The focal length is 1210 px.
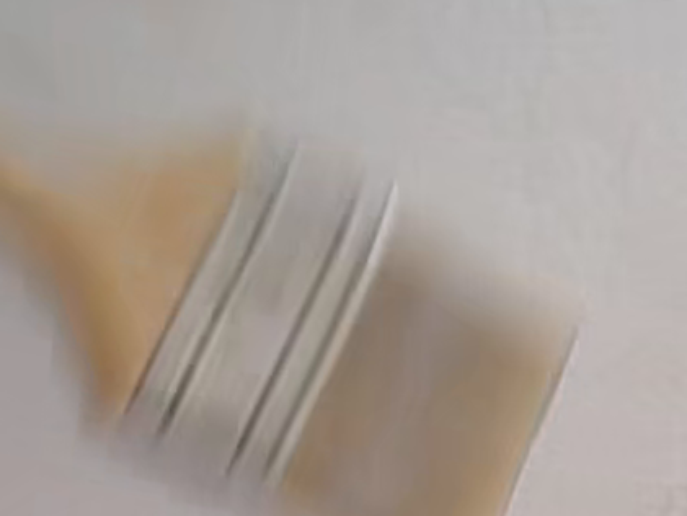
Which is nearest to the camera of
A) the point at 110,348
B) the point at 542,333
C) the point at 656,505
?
the point at 110,348

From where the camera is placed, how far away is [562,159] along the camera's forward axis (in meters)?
0.320

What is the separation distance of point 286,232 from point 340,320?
0.77 inches

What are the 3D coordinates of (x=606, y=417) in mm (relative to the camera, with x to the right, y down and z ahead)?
(64, 39, 308)

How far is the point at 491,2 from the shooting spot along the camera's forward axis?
12.91 inches

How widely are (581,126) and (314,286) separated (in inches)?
4.86

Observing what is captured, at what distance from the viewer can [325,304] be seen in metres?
0.229

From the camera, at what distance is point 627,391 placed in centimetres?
31.0

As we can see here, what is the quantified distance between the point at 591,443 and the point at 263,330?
117mm

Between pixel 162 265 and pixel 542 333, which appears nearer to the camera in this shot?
pixel 162 265

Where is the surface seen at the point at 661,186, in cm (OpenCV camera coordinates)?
(8.1, -1.8, 32.2)

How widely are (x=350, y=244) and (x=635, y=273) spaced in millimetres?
112

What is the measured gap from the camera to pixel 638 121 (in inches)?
12.81

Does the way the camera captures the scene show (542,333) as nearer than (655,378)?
Yes

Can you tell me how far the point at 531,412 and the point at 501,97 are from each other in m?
0.101

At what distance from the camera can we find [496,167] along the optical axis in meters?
0.316

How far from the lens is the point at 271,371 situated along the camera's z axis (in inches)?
8.81

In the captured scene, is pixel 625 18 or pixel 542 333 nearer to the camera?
pixel 542 333

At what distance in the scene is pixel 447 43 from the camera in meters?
0.322

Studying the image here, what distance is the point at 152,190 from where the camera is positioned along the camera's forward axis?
0.221 meters

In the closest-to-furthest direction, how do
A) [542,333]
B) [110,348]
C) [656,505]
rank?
[110,348] < [542,333] < [656,505]

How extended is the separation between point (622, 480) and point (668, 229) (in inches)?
2.56

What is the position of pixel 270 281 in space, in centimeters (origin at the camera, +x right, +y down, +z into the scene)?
(-1.4, 0.4, 22.4)
